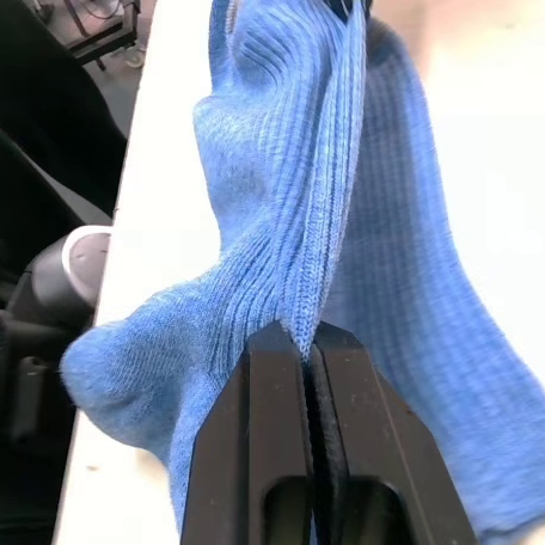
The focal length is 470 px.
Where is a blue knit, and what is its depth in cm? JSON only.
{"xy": [306, 160], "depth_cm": 11.3}
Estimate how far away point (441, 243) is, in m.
0.13
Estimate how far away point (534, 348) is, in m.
0.12
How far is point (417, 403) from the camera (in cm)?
11.4
